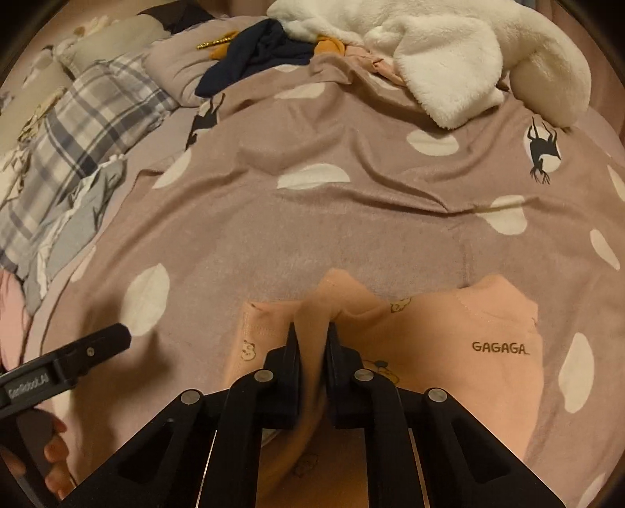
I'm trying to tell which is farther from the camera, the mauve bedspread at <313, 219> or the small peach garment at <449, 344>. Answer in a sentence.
The farther one is the mauve bedspread.
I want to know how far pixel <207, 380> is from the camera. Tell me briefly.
About 0.13 metres.
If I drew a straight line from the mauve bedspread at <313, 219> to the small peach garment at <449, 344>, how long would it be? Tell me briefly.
About 0.13 metres.
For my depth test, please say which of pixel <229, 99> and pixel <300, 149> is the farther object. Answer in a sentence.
The farther one is pixel <229, 99>.
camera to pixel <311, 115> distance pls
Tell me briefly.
0.23 metres.
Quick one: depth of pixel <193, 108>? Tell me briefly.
About 0.43 metres from the camera.
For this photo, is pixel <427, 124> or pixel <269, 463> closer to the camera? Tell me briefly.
Pixel <269, 463>, it seems.
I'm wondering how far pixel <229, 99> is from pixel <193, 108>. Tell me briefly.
Around 0.27 metres.
